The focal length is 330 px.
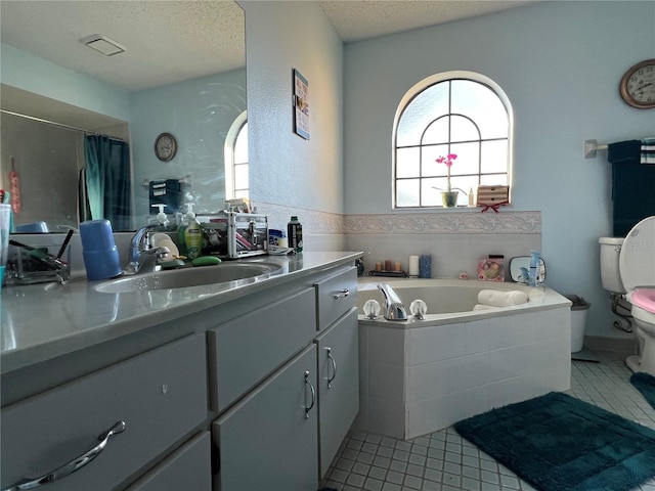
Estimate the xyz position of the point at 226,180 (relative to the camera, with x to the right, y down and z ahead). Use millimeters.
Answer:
(-456, -294, 1512)

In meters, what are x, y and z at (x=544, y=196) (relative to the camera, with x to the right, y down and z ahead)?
(1.66, -0.37, 2.55)

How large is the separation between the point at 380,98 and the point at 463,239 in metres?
1.42

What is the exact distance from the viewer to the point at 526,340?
179cm

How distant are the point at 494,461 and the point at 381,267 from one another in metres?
1.69

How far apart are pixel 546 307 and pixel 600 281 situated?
1.06 m

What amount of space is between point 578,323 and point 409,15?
262 centimetres

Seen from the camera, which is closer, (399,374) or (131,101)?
(131,101)

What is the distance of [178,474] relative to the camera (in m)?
0.53

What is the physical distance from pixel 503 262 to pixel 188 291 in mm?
2553

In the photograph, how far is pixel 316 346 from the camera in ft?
3.48

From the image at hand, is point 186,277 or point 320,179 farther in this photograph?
point 320,179

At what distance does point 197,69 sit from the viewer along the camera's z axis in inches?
54.1

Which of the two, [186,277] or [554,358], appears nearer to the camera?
[186,277]

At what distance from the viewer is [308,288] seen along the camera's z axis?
1.02 meters

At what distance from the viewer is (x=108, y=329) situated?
1.38 feet

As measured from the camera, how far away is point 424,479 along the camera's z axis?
1.29 m

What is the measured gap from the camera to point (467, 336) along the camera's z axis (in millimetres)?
1629

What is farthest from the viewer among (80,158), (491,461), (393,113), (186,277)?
(393,113)

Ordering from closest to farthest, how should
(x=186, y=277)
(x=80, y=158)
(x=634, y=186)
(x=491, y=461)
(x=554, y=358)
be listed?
1. (x=80, y=158)
2. (x=186, y=277)
3. (x=491, y=461)
4. (x=554, y=358)
5. (x=634, y=186)

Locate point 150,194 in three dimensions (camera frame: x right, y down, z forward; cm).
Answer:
(-63, -18, 119)

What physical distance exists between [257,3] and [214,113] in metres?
0.68

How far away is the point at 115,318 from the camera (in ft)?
1.47
